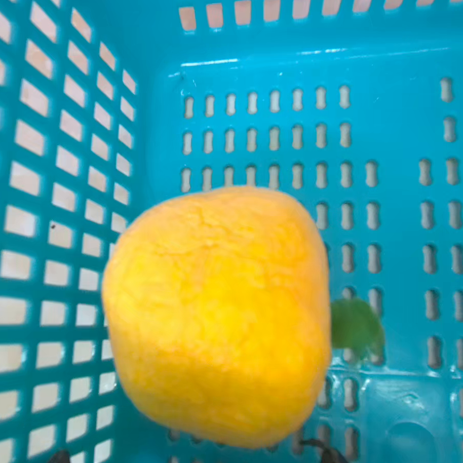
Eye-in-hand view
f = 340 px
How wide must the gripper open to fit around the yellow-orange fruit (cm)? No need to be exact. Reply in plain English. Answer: To grasp the yellow-orange fruit, the gripper must open about 5 cm.
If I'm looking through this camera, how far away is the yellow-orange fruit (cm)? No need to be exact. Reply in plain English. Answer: Relative to the camera, the yellow-orange fruit sits at a depth of 7 cm.
